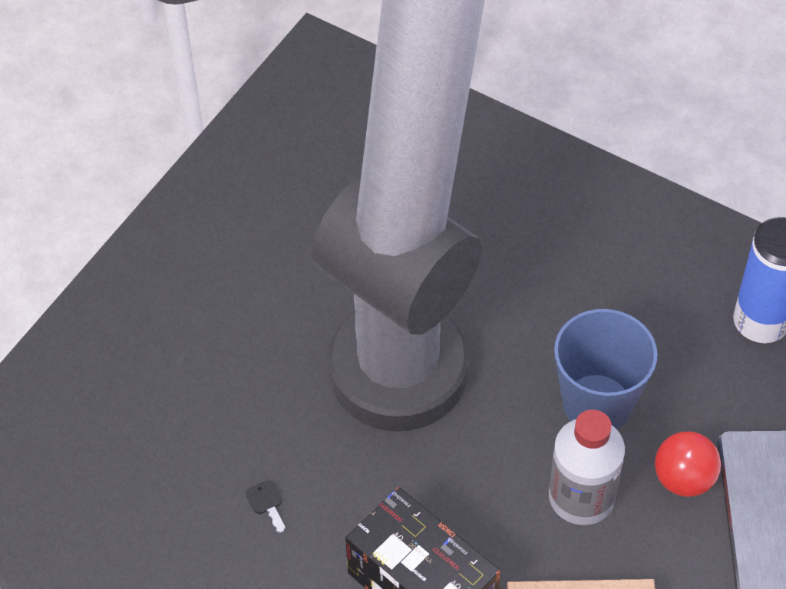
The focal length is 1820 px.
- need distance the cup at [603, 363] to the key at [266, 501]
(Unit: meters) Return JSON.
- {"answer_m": 0.33}
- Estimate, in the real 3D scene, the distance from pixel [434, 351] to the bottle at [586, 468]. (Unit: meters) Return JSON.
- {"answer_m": 0.18}
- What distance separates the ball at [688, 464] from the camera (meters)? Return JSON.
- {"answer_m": 1.56}
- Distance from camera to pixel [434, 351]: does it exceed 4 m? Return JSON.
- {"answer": false}
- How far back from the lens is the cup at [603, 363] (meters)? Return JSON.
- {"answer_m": 1.66}
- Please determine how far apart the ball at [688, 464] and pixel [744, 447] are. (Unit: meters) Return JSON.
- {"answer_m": 0.08}
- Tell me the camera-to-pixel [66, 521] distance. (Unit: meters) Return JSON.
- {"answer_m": 1.60}
